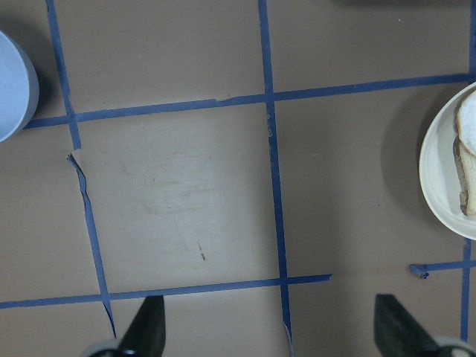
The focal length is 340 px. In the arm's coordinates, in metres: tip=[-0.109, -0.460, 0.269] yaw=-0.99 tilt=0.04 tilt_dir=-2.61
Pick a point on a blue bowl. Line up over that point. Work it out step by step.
Blue bowl: pixel (11, 90)
Going straight down, the gripper lands at: (251, 191)
Error right in the picture ≈ -0.285 m
Error up in the picture ≈ 0.131 m
Picture right, in the arm's axes = (cos(yaw), sin(yaw)) = (cos(-0.99), sin(-0.99)) = (0.549, -0.836)
Picture up, in the arm's axes = (-sin(yaw), cos(yaw)) = (0.836, 0.549)
Move = error right × picture right + error up × picture up = -0.285 × (0.549, -0.836) + 0.131 × (0.836, 0.549) = (-0.047, 0.310) m
Goal = tip + move = (-0.109, -0.460) + (-0.047, 0.310) = (-0.156, -0.150) m
Distance to move = √((-0.047)² + 0.310²) = 0.314 m
Already lined up (within 0.02 m)? 0.314 ≥ 0.02, so no
